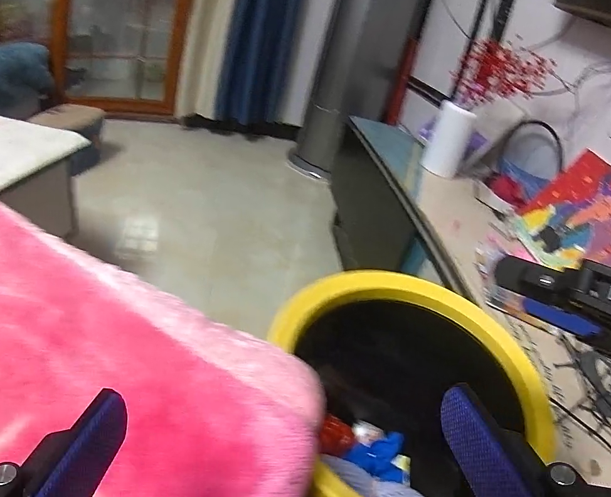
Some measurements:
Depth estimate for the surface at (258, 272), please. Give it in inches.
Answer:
Approximately 46.4 inches
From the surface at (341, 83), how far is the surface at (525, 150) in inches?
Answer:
Approximately 37.0 inches
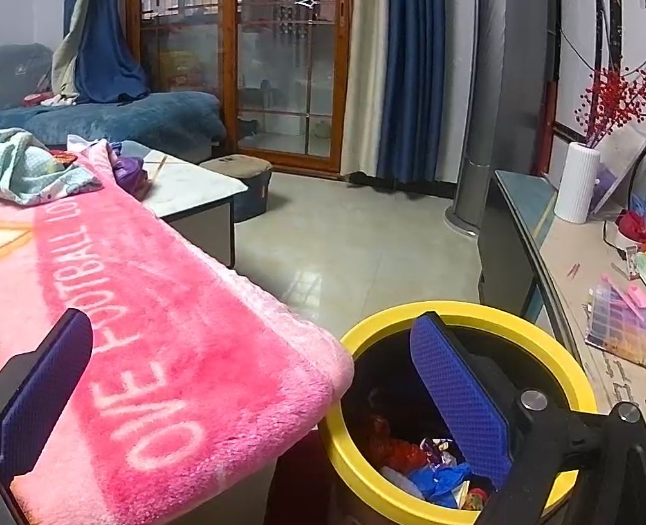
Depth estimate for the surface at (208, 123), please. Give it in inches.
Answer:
Approximately 88.1 inches
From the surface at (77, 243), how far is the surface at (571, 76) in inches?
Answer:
Approximately 74.4 inches
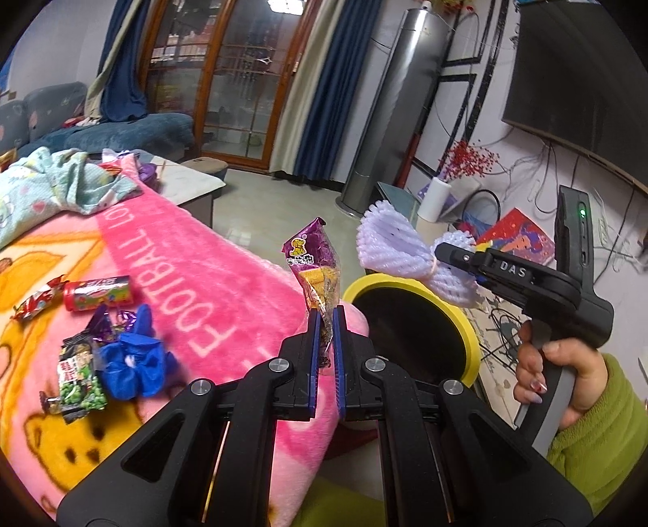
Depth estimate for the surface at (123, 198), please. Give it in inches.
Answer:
Approximately 14.0 inches
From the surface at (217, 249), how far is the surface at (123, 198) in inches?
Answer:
Approximately 10.2 inches
